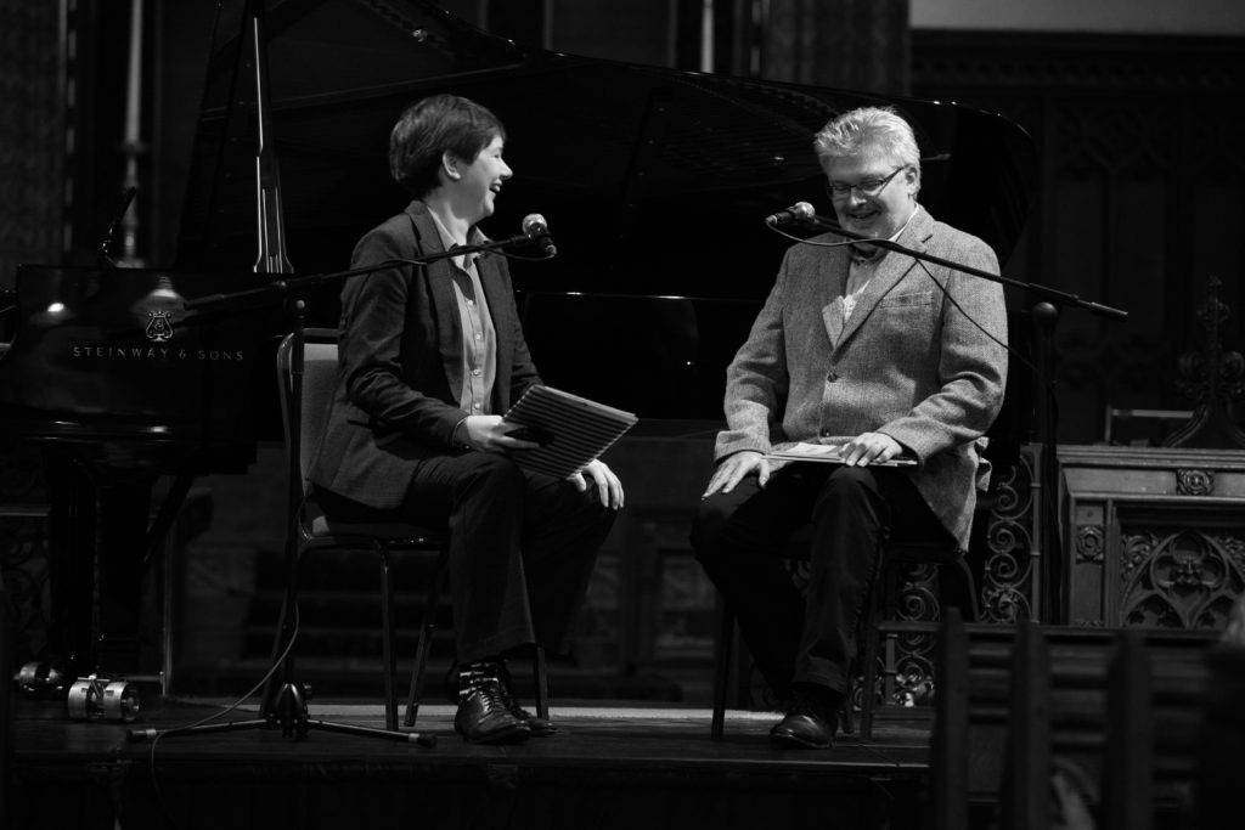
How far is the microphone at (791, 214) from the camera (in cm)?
597.5
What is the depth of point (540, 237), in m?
5.82
